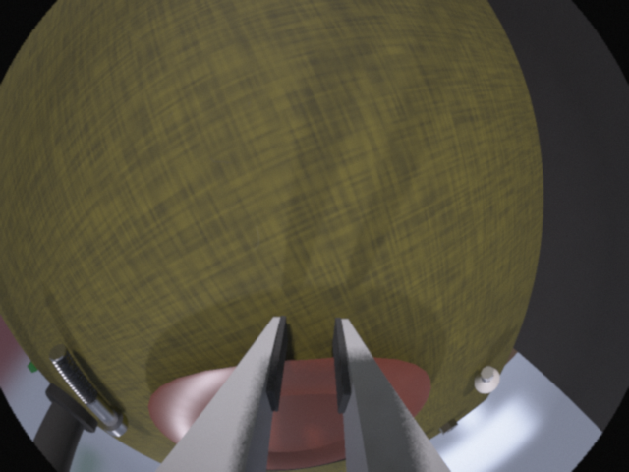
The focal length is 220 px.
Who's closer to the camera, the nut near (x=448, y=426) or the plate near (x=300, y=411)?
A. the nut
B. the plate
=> B.
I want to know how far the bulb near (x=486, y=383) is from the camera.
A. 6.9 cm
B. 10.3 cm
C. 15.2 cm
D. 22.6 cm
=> C.
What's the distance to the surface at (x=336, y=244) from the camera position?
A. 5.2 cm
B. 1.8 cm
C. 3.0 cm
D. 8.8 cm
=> D.
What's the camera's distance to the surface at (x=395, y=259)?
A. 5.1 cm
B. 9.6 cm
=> B.
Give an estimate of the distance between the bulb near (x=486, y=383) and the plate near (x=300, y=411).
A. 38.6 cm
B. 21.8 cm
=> B.
